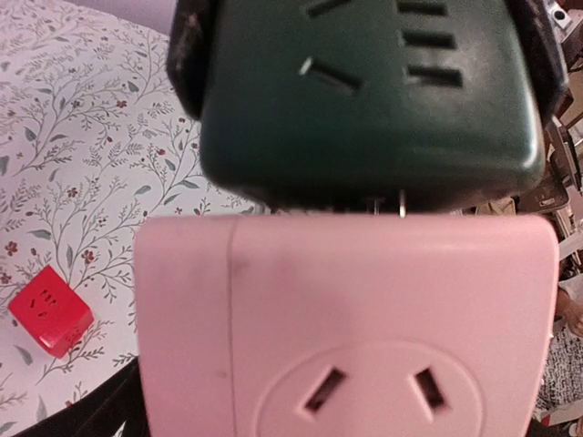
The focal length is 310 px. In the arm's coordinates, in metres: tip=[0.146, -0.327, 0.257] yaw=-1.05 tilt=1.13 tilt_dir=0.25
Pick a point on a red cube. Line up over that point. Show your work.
Red cube: pixel (49, 309)
Where the gripper would land: (168, 389)
Offset right in the image ~ -0.126 m
Offset up in the image ~ 0.041 m
Image right, in the arm's axes = (cos(yaw), sin(yaw)) = (cos(-1.05), sin(-1.05)) = (0.498, -0.867)
Image up, in the arm's axes = (-sin(yaw), cos(yaw)) = (0.867, 0.498)
Move = offset right * image right + offset up * image up = -0.126 * (0.498, -0.867) + 0.041 * (0.867, 0.498) = (-0.027, 0.130) m
Goal = tip + move = (0.146, -0.327) + (-0.027, 0.130) = (0.119, -0.197) m
Distance to move = sqrt((-0.027)**2 + 0.130**2) = 0.133 m
Lined up before the move (within 0.02 m)? 0.133 >= 0.02, so no
